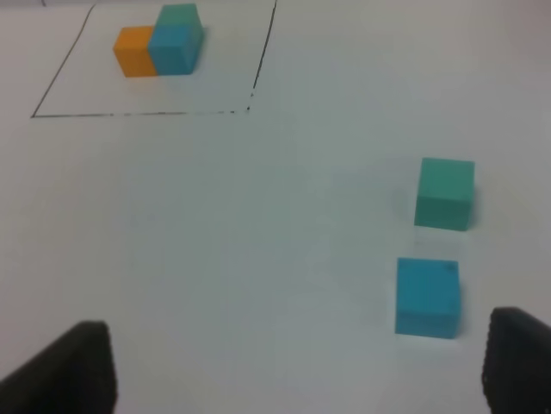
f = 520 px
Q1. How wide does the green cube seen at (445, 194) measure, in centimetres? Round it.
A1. 4

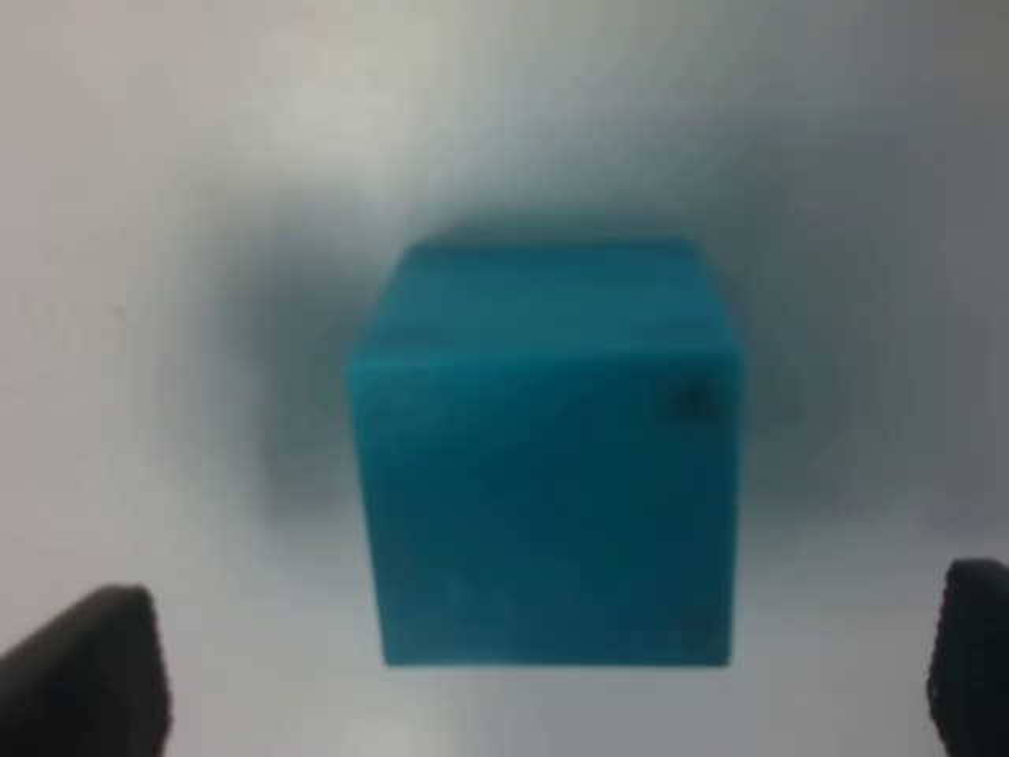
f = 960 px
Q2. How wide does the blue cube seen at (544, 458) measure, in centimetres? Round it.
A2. 4

